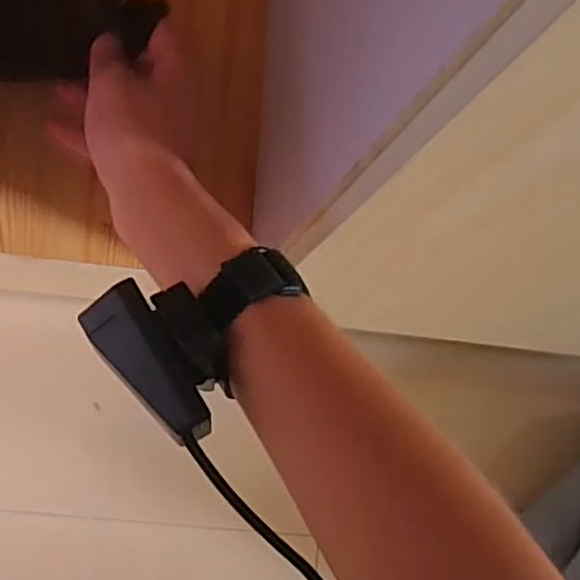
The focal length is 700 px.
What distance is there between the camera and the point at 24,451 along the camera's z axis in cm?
85.2

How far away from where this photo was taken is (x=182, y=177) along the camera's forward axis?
0.33 metres

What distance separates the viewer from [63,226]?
0.46m

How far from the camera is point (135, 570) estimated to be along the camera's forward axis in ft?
2.00

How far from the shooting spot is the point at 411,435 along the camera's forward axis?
0.25 meters

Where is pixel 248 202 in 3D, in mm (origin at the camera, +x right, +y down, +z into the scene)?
(-34, -57, 507)

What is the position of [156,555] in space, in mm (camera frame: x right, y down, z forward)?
(-126, 252, 619)

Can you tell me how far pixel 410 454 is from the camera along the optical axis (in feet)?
0.80

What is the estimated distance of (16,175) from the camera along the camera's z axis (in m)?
0.46

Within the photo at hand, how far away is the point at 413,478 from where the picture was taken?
0.24 m

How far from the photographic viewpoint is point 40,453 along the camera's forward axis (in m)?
0.86
